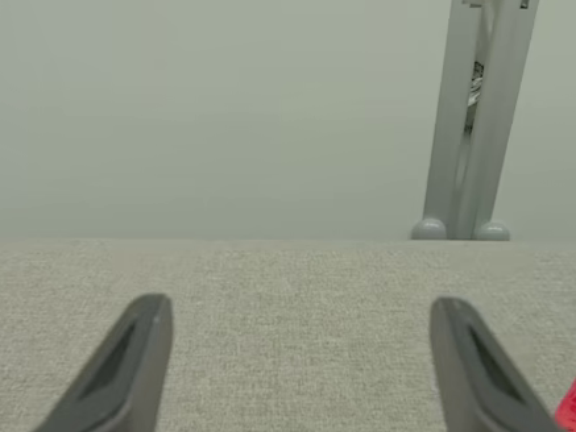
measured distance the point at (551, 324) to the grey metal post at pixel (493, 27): 40 centimeters.
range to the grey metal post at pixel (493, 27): 63 centimeters.
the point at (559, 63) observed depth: 65 centimeters.
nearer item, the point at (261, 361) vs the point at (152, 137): The point at (261, 361).
